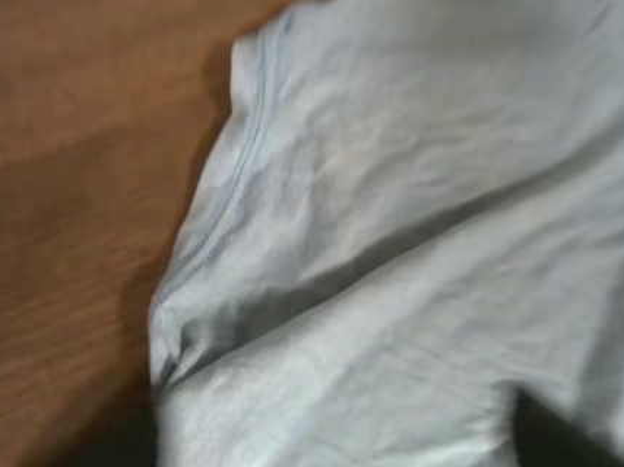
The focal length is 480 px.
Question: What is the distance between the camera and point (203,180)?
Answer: Around 0.226 m

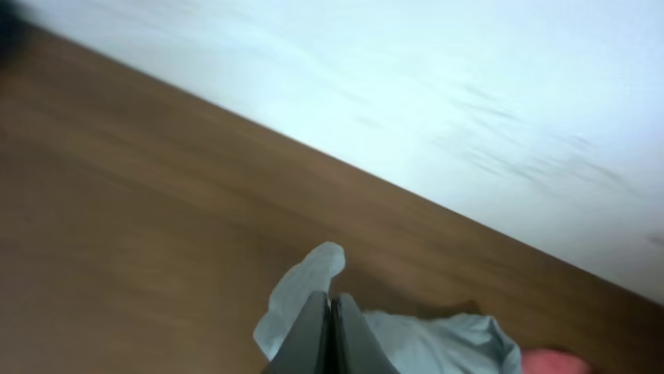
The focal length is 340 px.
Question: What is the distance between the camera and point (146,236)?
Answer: Around 0.376 m

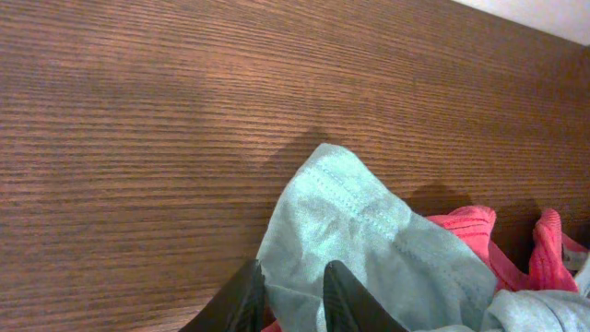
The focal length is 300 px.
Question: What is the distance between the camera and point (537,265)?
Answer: Around 0.165 m

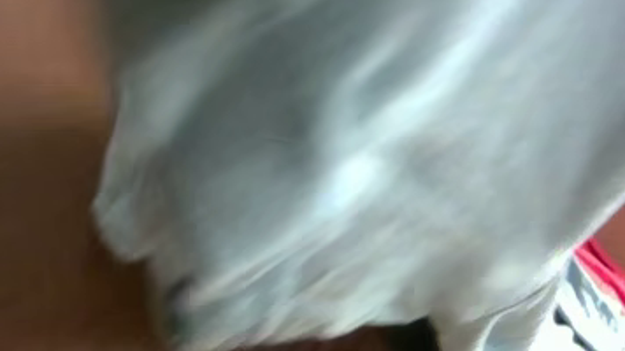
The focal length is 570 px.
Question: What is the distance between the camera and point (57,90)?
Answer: Around 0.280 m

